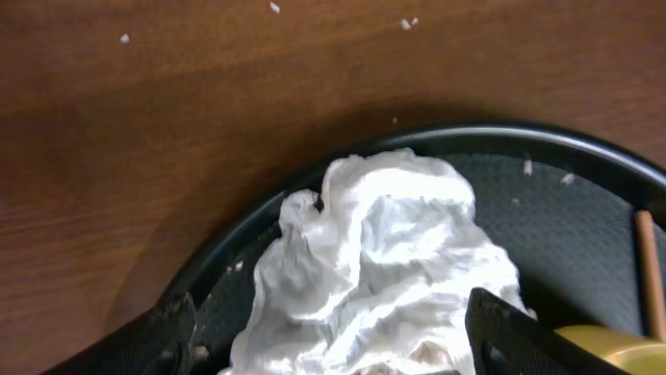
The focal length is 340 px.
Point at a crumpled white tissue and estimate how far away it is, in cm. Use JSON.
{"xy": [380, 250], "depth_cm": 14.3}
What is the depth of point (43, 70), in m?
0.177
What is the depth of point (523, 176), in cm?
18.5
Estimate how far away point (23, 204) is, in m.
0.177
